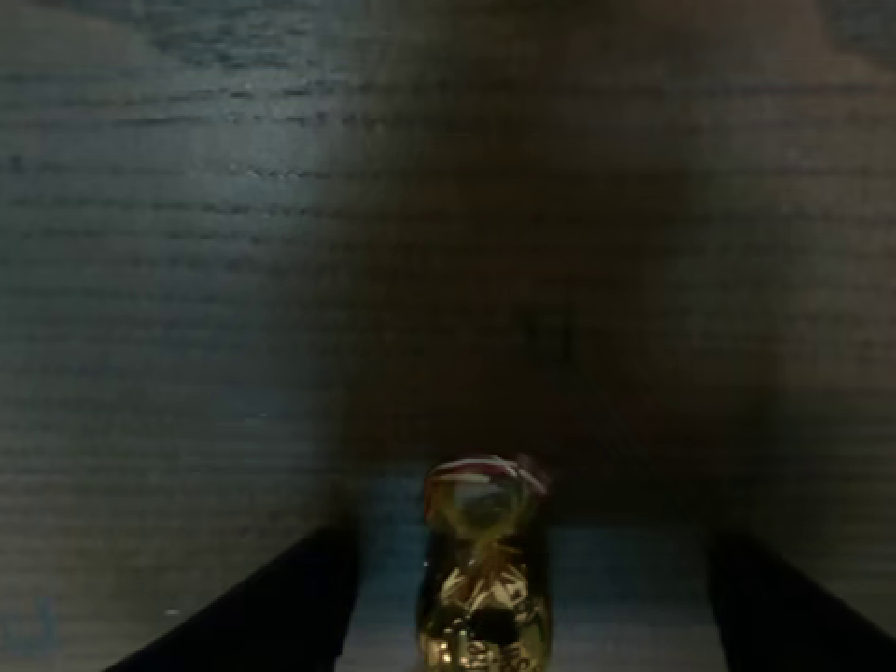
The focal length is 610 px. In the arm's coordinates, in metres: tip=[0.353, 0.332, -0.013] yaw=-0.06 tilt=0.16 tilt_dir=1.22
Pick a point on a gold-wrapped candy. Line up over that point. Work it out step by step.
Gold-wrapped candy: at (482, 596)
Spot straight below the gripper: (541, 529)
Error right in the image ~ -0.009 m
Error up in the image ~ 0.001 m
Image right, in the arm's axes = (cos(yaw), sin(yaw)) = (cos(-0.06), sin(-0.06)) = (0.998, -0.060)
Image up, in the arm's axes = (-sin(yaw), cos(yaw)) = (0.060, 0.998)
Move = error right * image right + error up * image up = -0.009 * (0.998, -0.060) + 0.001 * (0.060, 0.998) = (-0.009, 0.002) m
New position = tip + move = (0.353, 0.332) + (-0.009, 0.002) = (0.344, 0.334) m
Distance to move = sqrt((-0.009)**2 + 0.002**2) = 0.009 m
Lined up already (within 0.02 m)? 0.009 < 0.02, so yes
